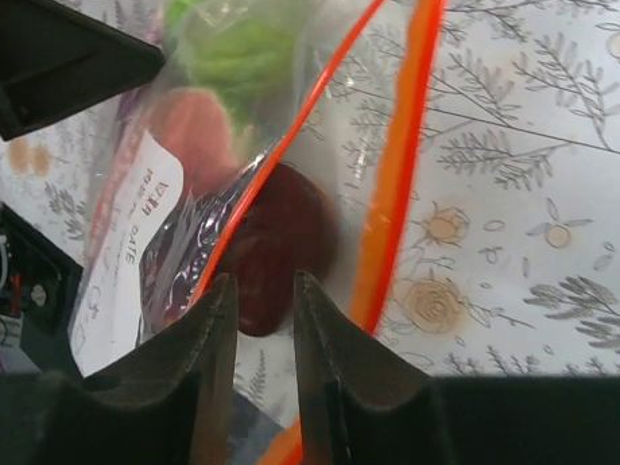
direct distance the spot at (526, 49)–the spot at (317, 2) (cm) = 10.5
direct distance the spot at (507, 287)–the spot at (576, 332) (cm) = 3.1
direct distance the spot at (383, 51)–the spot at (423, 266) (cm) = 10.6
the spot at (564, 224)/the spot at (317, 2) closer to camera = spot at (564, 224)
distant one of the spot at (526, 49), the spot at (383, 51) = spot at (383, 51)
